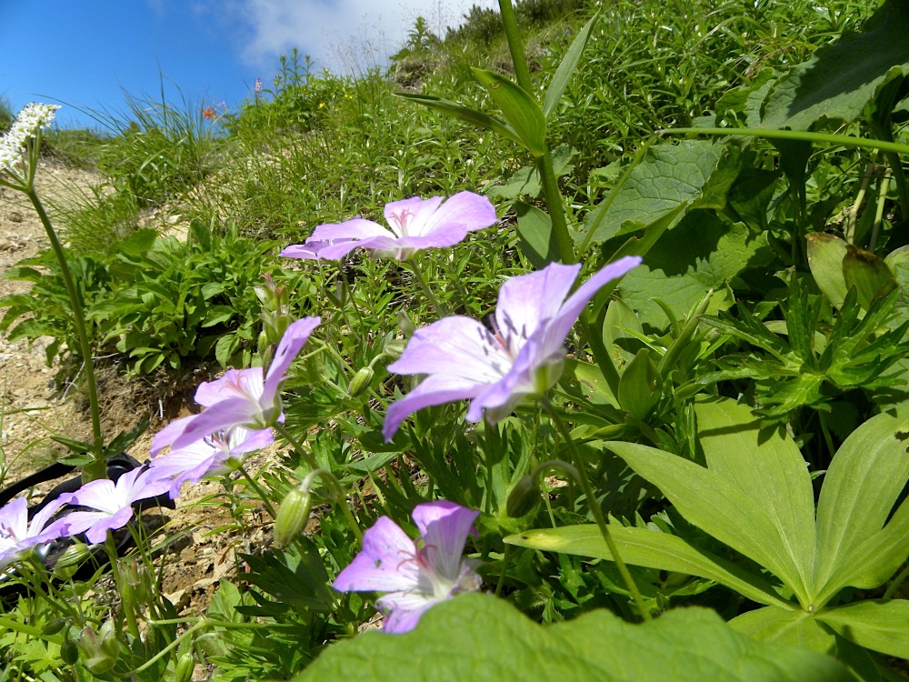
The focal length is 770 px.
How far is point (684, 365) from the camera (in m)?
0.181
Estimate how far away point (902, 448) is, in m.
0.141
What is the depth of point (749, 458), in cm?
15.2
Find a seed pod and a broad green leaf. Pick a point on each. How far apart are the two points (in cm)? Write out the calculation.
Seed pod: at (292, 516), depth ~ 12.2 cm
Broad green leaf: at (652, 556), depth ~ 12.8 cm
Difference across the image ~ 5.9 cm
Depth difference = 12.8 - 12.2 = 0.6 cm
Total distance = sqrt(difference across the image**2 + depth difference**2) = sqrt(5.9**2 + 0.6**2) = 5.9 cm
